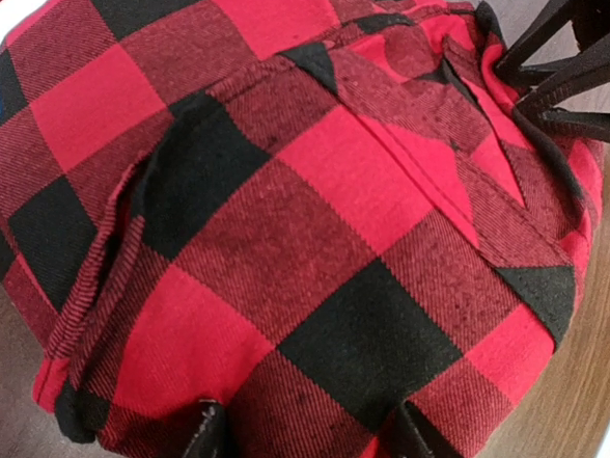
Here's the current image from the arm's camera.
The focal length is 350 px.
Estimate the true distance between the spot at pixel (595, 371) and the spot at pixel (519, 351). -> About 11.8cm
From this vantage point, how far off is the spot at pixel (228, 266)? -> About 8.8cm
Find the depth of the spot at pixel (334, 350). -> About 8.7cm
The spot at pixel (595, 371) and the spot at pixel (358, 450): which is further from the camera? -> The spot at pixel (595, 371)
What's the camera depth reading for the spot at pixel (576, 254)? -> About 10.3cm
